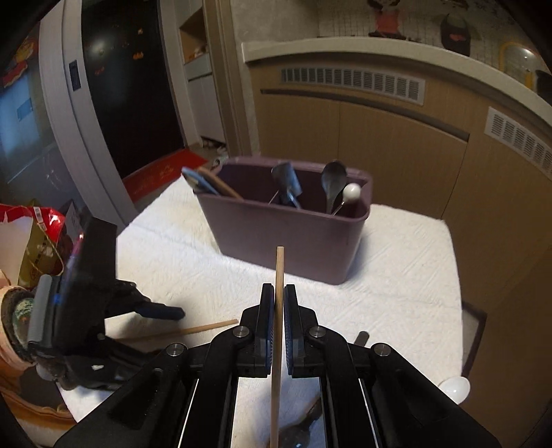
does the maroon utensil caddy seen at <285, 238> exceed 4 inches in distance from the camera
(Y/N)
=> Y
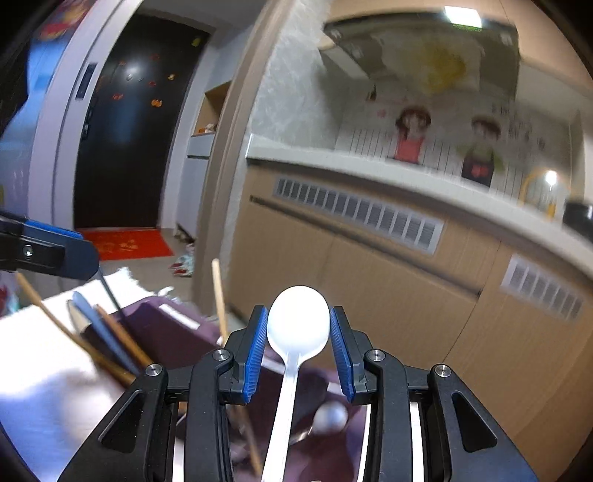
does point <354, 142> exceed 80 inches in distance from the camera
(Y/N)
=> N
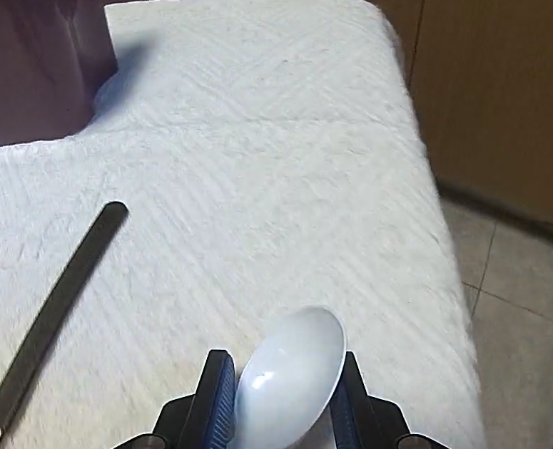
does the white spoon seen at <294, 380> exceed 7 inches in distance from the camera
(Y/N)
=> N
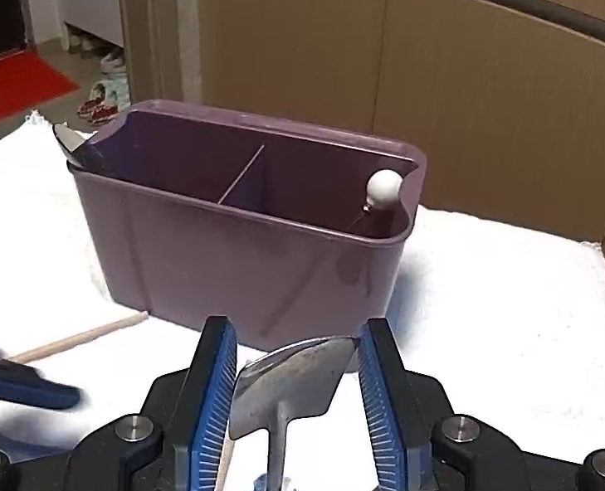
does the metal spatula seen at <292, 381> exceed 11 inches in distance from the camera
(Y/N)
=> N
